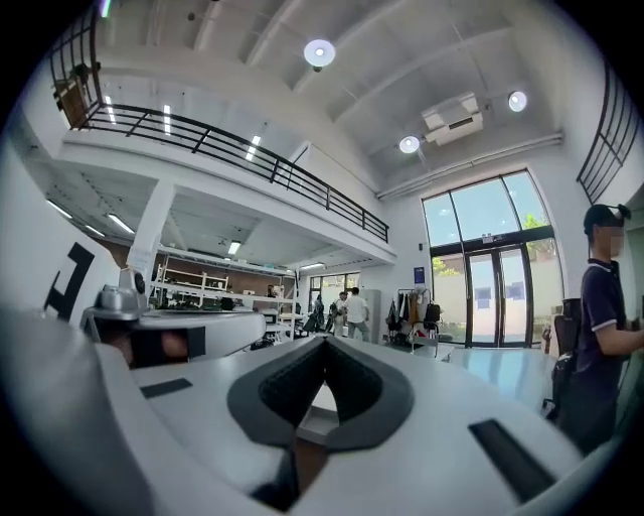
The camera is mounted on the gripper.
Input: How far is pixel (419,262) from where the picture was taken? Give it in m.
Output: 4.12
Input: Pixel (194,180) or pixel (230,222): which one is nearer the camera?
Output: pixel (194,180)
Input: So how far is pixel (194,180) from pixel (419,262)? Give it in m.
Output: 5.36
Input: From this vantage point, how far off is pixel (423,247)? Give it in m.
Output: 4.12
